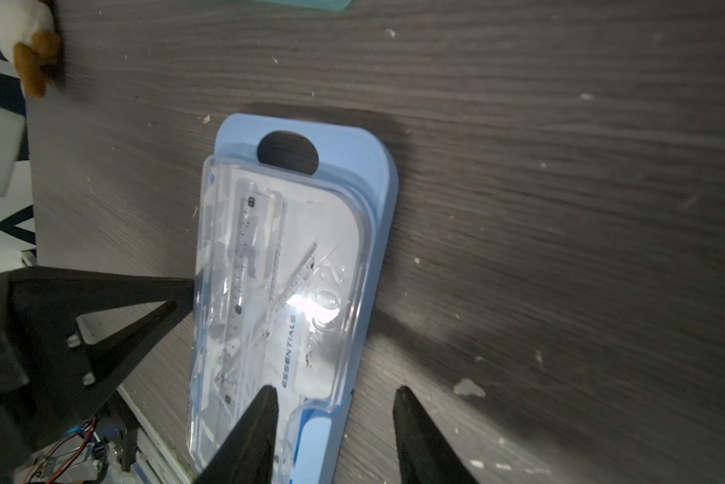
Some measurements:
Straight-line range from the fingertips to the small brown-and-white plush toy: 0.437 metres.
